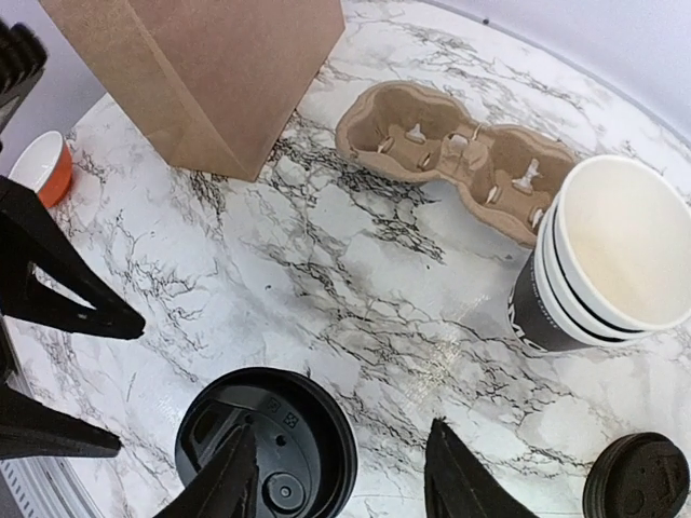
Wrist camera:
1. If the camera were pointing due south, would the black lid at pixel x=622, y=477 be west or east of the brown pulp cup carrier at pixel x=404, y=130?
west
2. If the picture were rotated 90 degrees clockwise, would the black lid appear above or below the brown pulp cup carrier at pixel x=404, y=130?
below
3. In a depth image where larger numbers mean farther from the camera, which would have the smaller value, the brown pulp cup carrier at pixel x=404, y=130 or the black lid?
the black lid
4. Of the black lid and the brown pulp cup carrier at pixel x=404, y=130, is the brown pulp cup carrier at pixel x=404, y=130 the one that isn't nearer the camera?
yes
